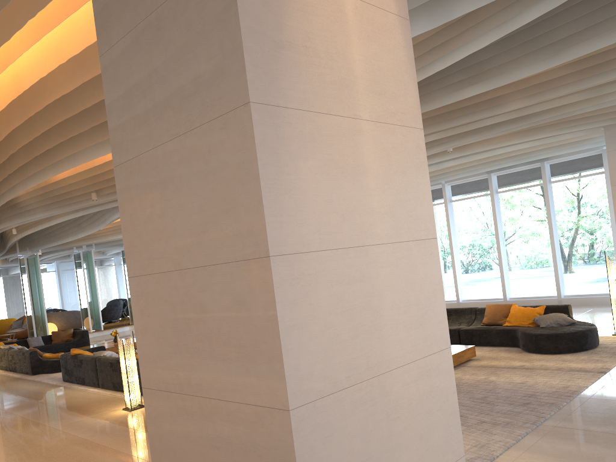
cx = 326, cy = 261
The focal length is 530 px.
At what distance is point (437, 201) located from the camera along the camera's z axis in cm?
1517

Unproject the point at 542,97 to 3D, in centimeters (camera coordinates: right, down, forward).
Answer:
(274, -208, 676)

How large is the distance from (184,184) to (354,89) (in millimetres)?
947

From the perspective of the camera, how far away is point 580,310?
39.1 feet

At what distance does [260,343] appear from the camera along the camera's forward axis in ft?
7.32

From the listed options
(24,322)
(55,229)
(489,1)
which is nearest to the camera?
(489,1)

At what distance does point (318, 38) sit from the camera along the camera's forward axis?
8.09ft

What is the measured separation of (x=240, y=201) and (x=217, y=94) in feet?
1.56

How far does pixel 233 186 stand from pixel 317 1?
3.23ft

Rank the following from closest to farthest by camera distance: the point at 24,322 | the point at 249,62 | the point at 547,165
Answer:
the point at 249,62, the point at 547,165, the point at 24,322

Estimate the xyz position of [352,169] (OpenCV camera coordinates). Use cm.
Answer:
(13, -44, 256)

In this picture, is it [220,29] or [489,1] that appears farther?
[489,1]

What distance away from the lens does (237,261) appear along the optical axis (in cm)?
229

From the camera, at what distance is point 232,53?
2185 mm

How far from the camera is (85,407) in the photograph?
8.44 metres

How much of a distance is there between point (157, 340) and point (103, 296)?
2802 cm

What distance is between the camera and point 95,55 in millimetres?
5007

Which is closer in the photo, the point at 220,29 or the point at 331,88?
the point at 220,29

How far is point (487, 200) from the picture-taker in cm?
1413

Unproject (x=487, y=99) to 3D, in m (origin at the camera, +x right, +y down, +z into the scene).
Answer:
(2.16, -2.17, 7.14)

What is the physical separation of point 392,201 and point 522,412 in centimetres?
370

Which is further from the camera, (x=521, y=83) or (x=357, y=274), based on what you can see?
(x=521, y=83)

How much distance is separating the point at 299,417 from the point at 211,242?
0.86 metres
